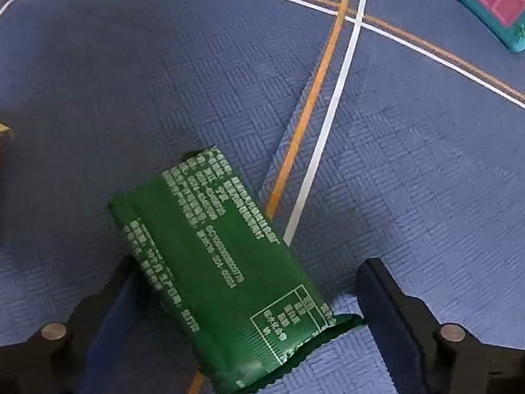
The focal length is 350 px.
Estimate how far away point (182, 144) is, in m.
0.134
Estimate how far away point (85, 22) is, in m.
0.156
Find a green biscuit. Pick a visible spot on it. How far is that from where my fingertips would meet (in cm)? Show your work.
Where the fingertips would meet: pixel (252, 263), depth ≈ 12.9 cm
Green biscuit: pixel (248, 307), depth ≈ 9.3 cm
Ahead = object depth - fingertip depth = 9.3 - 12.9 = -3.6 cm
Right of the fingertips ≈ -0.1 cm
Down from the fingertips ≈ 0.3 cm
Distance = √(ahead² + right² + down²) = √((-3.6)² + (-0.1)² + 0.3²) = 3.6 cm
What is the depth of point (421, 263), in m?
0.122
